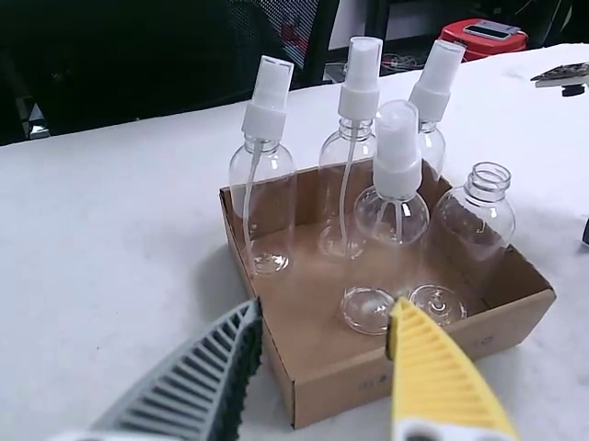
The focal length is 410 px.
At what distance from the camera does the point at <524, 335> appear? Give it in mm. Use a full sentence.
The estimated depth of the point at <524, 335> from the camera is 260 millimeters.
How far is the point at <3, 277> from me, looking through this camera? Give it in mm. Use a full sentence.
The point at <3, 277> is at a depth of 319 millimeters.
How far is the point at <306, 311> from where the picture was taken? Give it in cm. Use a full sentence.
The distance between the lens and the point at <306, 311> is 29.2 centimeters.
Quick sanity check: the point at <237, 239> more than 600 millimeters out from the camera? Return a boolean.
False
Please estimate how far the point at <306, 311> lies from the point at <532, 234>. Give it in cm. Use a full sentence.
A straight line from the point at <306, 311> to the point at <532, 234> would be 20.5 centimeters long.
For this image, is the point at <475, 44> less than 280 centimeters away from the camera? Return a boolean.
True
